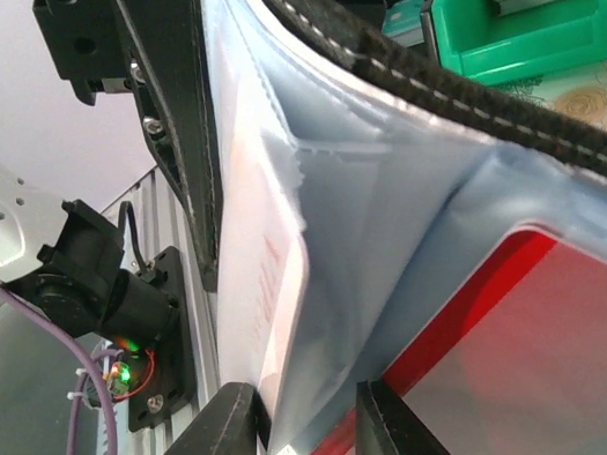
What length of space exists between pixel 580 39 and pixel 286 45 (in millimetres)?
341

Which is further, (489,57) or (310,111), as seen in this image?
(489,57)

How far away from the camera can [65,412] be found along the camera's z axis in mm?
496

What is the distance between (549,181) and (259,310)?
0.161ft

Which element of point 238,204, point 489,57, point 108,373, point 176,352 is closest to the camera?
point 238,204

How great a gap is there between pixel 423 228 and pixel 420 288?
0.039 feet

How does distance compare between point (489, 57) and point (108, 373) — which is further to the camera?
point (108, 373)

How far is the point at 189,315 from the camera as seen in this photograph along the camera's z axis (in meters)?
0.471

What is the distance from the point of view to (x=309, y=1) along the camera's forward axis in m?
0.065

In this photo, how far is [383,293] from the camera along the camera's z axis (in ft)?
0.259

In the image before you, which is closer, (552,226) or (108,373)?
(552,226)

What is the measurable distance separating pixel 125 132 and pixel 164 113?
619 mm

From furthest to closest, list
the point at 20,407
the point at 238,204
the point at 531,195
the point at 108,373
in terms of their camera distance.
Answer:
the point at 20,407 → the point at 108,373 → the point at 238,204 → the point at 531,195

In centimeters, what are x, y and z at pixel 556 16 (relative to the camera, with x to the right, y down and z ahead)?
(21.0, -17.5, 40.9)

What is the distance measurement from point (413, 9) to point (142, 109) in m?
0.432

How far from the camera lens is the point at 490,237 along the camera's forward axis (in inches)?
2.64

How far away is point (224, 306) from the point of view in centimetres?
10.8

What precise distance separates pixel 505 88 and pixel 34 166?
1.967 feet

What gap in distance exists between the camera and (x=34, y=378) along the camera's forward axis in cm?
57.3

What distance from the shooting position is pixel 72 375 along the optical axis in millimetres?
528

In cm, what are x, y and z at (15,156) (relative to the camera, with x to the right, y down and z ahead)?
(-38.5, -9.5, 65.9)

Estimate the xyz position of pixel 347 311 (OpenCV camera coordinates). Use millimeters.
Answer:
(7, 13, 80)

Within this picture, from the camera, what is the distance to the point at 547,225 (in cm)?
6.2
